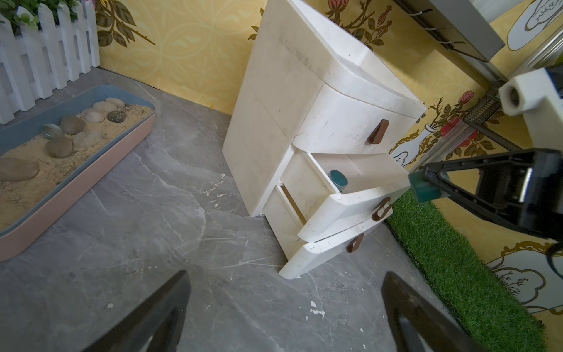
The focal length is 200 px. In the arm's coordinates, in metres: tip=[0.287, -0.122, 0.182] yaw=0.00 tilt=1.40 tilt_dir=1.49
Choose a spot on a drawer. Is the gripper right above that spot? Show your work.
Drawer: at (331, 210)
Going straight down, the gripper lands: below the image
Gap right in the image ≈ 0.076 m
Gap up in the image ≈ 0.102 m
Image right, in the arm's axes = (cos(yaw), sin(yaw)) = (cos(0.00), sin(0.00)) = (1.000, 0.000)
Image up, in the arm's axes = (-sin(yaw), cos(yaw)) = (0.000, 1.000)
Move = gap right × image right + gap up × image up = 0.076 × (1.000, 0.000) + 0.102 × (0.000, 1.000) = (0.076, 0.102) m
Target = tip + move = (0.287, -0.122) + (0.076, 0.102) = (0.363, -0.020) m
Length of the move = √(0.076² + 0.102²) = 0.127 m
Lined up (within 0.02 m)? 0.127 ≥ 0.02, so no
